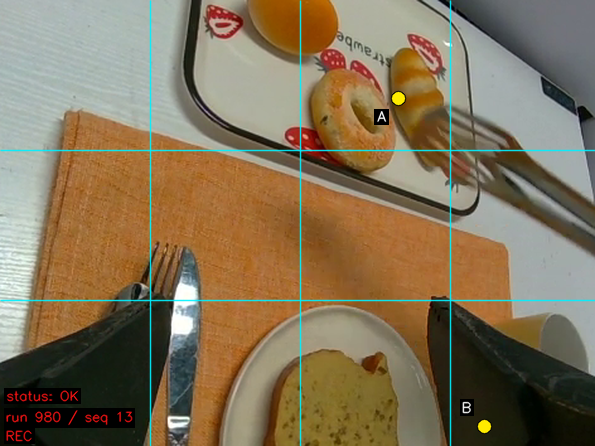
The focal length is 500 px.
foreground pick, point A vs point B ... Point B.
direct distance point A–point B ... 18.0 inches.
